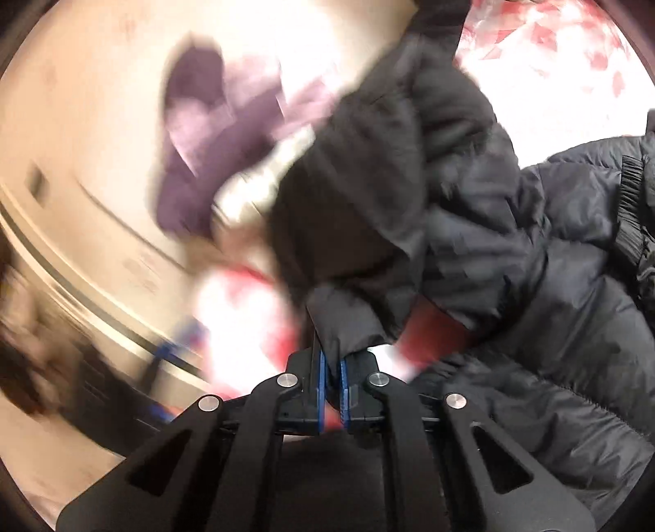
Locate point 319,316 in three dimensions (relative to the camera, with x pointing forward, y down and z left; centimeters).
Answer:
(10.9, 2.1, 0.3)

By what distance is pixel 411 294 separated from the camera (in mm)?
115

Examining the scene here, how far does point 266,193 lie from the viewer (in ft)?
0.81

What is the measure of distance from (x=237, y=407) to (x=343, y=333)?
1.98 inches

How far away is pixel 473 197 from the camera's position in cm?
14.4

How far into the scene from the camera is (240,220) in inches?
10.10

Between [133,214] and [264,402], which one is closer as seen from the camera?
[264,402]

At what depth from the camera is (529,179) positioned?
144mm

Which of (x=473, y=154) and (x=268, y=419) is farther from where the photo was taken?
(x=473, y=154)

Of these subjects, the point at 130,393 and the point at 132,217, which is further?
the point at 132,217

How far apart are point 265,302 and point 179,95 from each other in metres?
0.34

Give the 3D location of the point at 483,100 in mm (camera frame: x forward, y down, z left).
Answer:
(136, -131, -123)

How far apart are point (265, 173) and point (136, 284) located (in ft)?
2.02

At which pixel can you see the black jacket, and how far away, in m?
[450,205], 0.149 m

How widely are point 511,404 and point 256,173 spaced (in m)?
0.30

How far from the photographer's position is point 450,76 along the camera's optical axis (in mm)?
137

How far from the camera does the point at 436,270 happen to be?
144mm

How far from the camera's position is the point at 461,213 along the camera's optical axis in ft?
0.49
